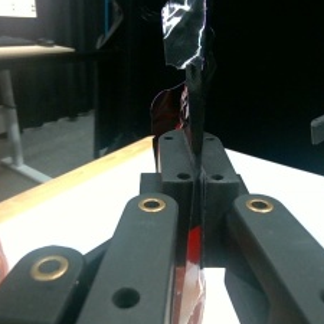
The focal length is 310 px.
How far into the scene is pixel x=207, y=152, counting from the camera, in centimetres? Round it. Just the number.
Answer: 10
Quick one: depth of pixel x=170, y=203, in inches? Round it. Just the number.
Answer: 3
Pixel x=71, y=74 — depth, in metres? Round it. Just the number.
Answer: 2.48
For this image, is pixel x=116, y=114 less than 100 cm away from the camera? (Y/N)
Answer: N
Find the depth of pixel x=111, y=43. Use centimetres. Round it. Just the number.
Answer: 150
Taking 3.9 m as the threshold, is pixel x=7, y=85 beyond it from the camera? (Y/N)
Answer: N
